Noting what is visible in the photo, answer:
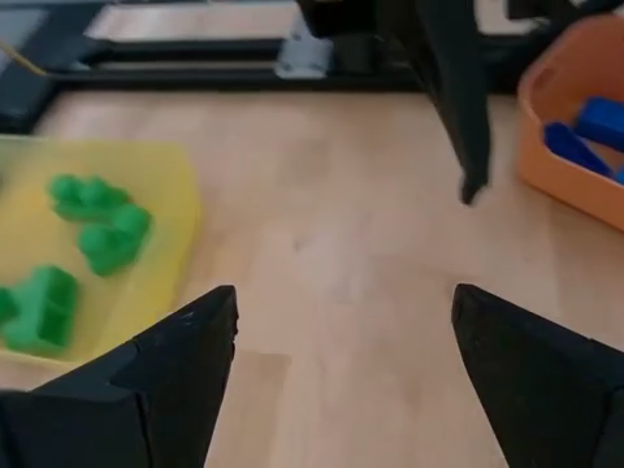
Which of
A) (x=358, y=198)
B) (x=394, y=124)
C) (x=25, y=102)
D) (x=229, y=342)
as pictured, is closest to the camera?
(x=229, y=342)

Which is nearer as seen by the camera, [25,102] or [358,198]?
[358,198]

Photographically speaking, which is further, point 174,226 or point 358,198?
point 358,198

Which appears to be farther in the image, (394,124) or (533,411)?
(394,124)

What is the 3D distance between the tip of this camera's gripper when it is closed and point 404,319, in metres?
0.204

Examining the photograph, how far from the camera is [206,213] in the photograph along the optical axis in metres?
0.375

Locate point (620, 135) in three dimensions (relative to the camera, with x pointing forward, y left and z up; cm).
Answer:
(33.5, -24.4, 7.8)

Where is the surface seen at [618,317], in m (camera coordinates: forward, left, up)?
(0.282, -0.205, -0.056)

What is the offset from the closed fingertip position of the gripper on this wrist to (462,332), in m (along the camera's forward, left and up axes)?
(-0.008, -0.028, -0.003)

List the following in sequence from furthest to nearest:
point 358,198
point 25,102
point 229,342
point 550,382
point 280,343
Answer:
point 25,102 > point 358,198 > point 280,343 > point 229,342 > point 550,382

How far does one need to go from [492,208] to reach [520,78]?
147mm

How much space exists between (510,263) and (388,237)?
0.092m

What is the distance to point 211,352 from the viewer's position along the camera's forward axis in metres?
0.086

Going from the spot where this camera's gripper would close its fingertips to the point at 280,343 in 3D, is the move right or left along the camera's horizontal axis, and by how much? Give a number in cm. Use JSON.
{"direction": "left", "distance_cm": 3.1}

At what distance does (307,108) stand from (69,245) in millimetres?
260

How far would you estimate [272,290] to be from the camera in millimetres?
327

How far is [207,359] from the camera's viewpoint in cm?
8.4

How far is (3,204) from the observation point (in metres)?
0.411

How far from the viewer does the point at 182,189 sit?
1.108ft

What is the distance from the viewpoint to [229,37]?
502 millimetres

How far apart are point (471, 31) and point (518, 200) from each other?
249 mm

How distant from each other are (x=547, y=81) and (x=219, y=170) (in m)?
0.291

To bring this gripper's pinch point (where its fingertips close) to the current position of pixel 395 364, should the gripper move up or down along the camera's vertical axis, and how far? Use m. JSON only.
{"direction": "down", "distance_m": 0.068}

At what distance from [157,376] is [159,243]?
0.262 metres

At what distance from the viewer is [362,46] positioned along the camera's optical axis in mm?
405

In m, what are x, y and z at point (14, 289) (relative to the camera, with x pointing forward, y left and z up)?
(0.327, 0.236, -0.044)

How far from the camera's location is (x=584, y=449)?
63 mm
